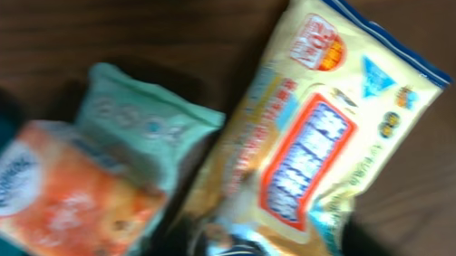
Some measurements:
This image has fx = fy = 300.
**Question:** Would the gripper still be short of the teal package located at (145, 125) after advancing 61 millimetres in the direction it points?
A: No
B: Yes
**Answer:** B

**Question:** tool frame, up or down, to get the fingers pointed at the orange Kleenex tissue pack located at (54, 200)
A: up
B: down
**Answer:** B

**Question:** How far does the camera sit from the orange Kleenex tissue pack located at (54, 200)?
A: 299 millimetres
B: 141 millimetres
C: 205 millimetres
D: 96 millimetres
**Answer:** B

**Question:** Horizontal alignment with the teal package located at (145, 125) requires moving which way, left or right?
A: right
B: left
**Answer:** B

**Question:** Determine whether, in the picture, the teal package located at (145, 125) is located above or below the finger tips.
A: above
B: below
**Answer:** A

